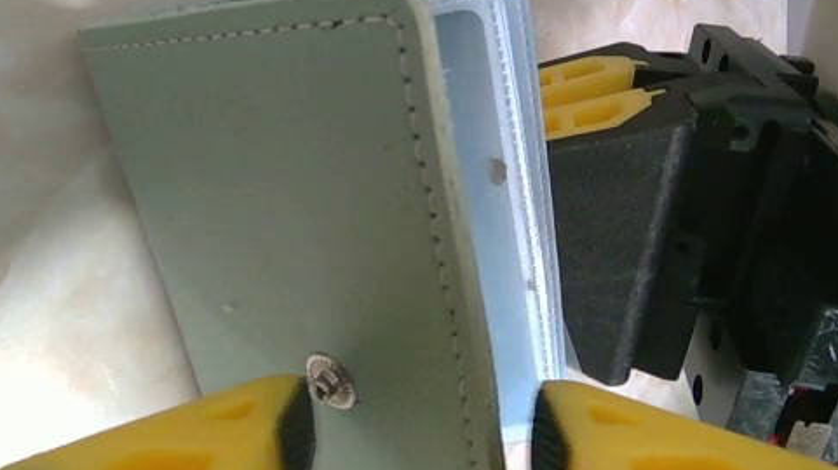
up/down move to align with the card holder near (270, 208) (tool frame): 1 in up
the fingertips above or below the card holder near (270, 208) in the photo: below
